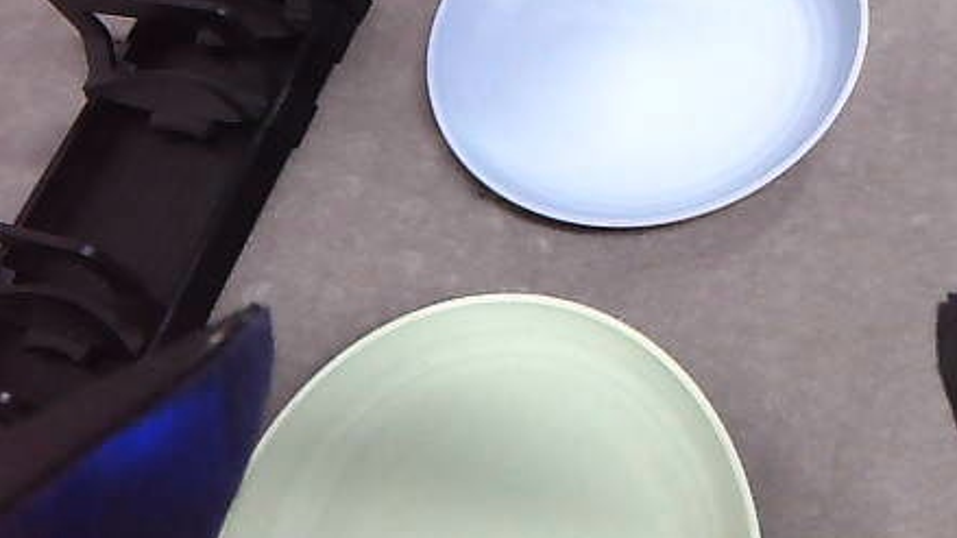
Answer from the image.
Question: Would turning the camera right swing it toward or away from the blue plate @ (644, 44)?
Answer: toward

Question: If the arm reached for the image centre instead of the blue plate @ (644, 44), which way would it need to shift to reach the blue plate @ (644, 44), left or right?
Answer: right

